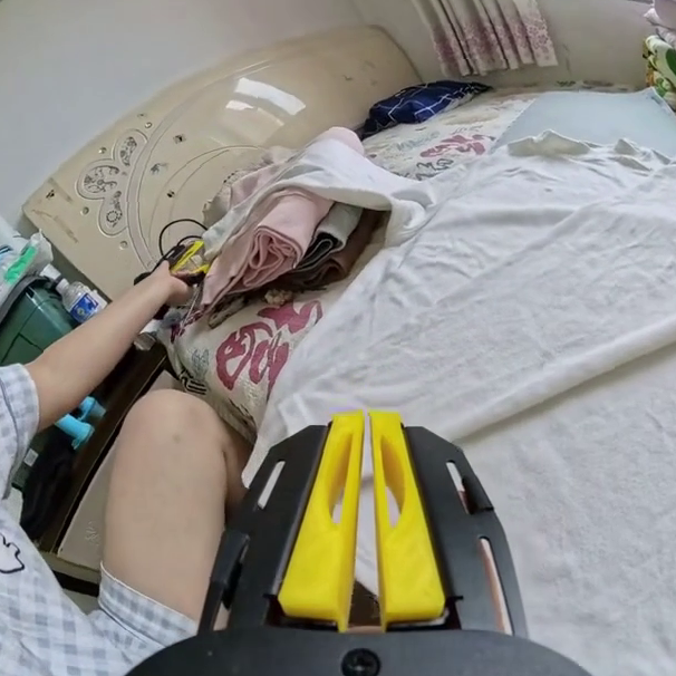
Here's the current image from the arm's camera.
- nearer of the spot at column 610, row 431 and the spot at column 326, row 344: The spot at column 610, row 431
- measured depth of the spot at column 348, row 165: 23.2 inches
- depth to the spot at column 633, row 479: 5.5 inches
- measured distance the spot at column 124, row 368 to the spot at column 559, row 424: 35.0 inches
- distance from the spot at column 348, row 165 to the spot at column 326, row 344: 15.5 inches
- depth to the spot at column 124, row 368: 28.2 inches
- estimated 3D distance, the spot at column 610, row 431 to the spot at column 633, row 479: 1.6 inches
